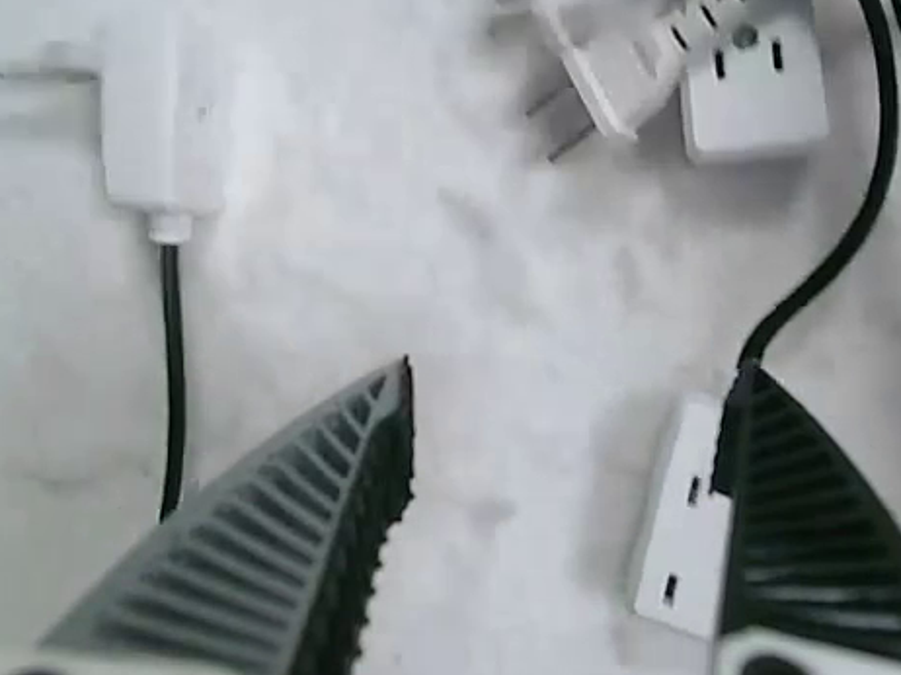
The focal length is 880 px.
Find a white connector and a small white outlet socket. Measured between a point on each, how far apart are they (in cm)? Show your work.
White connector: at (151, 123), depth ≈ 19.8 cm
Small white outlet socket: at (681, 514), depth ≈ 19.6 cm
Offset in the image plane ≈ 14.6 cm
Depth offset = 19.8 - 19.6 = 0.2 cm
Total distance = sqrt(offset in the image plane^2 + depth offset^2) = sqrt(14.6^2 + 0.2^2) = 14.6 cm
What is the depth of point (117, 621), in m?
0.086
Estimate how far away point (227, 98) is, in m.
0.216
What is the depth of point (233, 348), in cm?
21.8
